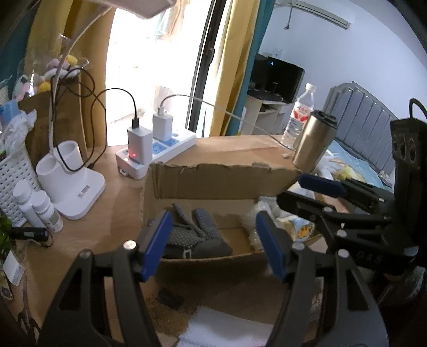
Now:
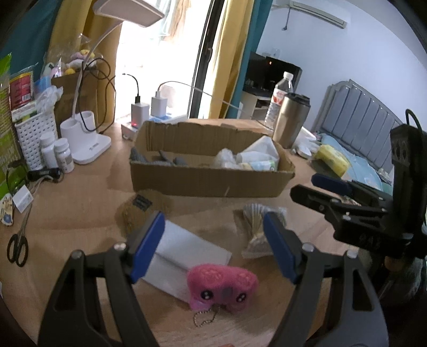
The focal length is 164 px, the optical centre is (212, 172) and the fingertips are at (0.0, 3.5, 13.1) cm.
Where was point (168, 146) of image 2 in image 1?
[183, 192]
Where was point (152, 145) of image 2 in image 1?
[162, 191]
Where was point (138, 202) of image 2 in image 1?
[164, 298]
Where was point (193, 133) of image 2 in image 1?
[216, 176]
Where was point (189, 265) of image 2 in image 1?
out of view
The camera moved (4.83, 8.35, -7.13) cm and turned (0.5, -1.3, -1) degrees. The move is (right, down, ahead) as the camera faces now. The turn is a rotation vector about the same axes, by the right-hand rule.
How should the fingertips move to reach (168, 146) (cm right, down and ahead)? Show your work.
Match in image 1: (183, 192)
Lens distortion: small
With the camera's turn undone = (183, 192) rotated by (-0.5, 1.3, 1) degrees = (186, 193)
Parallax in y = 193 − 146 = 47 px
Pixels from centre = 193 − 172 = 21 px
Depth = (focal length × move down − pixels from centre × move ahead) ÷ parallax = (164 × 8.35 − 21 × (-7.13)) ÷ 47 = (1369.4 − (-149.73)) ÷ 47 = 1519.13 ÷ 47 = 32.3 cm
Right of the camera ≈ -8.9 cm
Down from the camera ≈ -5.4 cm
From the fingertips = (right, down, depth) − fingertips = (-8.9, -5.4, 32.3) − (0.0, 3.5, 13.1) = (-8.9, -8.9, 19.2) cm
Between the fingers? no
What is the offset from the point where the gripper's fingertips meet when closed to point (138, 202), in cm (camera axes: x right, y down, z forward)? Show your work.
Match in image 1: (164, 298)
Lens distortion: too large to triangulate
Depth by eye ≈ 18.9 cm
Right of the camera ≈ -9.2 cm
Down from the camera ≈ 3.7 cm
From the fingertips = (right, down, depth) − fingertips = (-9.2, 3.7, 18.9) − (0.0, 3.5, 13.1) = (-9.2, 0.2, 5.8) cm
Between the fingers? no
